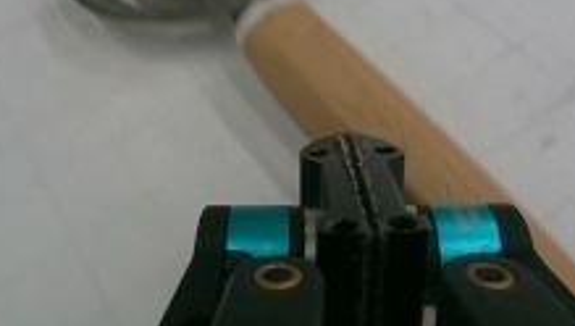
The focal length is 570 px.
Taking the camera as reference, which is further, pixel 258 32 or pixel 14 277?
pixel 258 32

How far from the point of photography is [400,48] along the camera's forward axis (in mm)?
155

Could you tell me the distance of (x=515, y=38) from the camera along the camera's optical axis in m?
0.15

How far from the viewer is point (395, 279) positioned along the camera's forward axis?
0.07 metres

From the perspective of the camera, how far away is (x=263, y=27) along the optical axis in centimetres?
14.9

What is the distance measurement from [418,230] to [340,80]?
0.07 m

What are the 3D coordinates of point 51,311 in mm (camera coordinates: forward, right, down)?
(122, -51, 32)

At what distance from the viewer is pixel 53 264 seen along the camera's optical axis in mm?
128

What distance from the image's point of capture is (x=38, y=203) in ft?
0.45

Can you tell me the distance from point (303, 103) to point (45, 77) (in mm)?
77

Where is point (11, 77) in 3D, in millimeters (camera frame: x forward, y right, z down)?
(162, -79, -24)

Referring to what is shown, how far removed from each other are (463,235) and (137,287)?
7.6 cm

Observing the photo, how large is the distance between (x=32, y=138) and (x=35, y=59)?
0.03 meters

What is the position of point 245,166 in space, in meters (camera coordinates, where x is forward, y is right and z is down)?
(0.138, -0.010, 0.001)

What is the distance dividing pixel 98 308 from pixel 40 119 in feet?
0.19

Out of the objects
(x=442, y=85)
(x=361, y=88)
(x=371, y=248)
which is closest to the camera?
(x=371, y=248)

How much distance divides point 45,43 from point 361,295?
13.5 centimetres

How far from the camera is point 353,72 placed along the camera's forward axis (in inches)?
5.36

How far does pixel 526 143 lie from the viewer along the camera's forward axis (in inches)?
5.30

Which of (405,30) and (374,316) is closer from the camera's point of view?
(374,316)

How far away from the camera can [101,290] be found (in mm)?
124

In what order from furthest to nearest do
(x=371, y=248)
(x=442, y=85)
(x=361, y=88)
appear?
1. (x=442, y=85)
2. (x=361, y=88)
3. (x=371, y=248)
